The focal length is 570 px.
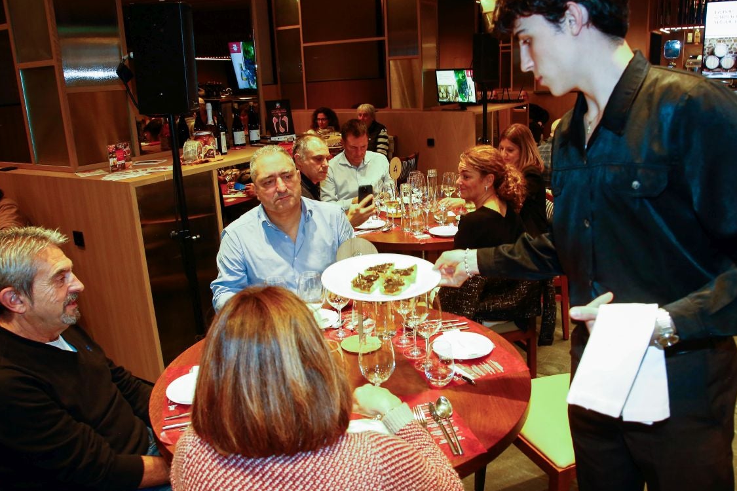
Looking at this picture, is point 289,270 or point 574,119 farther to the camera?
point 289,270

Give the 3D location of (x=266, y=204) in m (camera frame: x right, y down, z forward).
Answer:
(-0.50, -0.20, 2.76)

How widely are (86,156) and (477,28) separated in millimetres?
9172

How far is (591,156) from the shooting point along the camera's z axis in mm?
1289

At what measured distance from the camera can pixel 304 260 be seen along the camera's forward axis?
2.86 metres

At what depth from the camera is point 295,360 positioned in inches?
44.0

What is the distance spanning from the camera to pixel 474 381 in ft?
5.95

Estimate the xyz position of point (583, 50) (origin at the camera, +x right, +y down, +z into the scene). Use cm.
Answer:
(47, -42, 122)

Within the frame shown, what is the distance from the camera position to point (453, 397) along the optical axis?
1739 mm

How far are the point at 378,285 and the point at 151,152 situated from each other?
2996 millimetres

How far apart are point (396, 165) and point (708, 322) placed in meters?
3.86

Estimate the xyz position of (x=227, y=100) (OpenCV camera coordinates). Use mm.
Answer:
(-1786, -1841, 7177)

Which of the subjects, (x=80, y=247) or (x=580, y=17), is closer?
(x=580, y=17)

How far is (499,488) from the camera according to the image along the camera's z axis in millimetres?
2637

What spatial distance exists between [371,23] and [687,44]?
5.83 metres

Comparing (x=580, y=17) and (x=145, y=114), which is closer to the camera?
(x=580, y=17)

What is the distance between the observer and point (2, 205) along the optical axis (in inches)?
146

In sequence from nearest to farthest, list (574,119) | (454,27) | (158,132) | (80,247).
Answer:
(574,119), (80,247), (158,132), (454,27)

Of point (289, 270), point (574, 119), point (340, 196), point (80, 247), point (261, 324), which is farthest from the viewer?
point (340, 196)

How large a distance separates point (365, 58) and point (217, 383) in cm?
932

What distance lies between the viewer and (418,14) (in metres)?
7.50

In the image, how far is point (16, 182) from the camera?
383 centimetres

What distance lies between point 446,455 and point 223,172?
5.44 metres
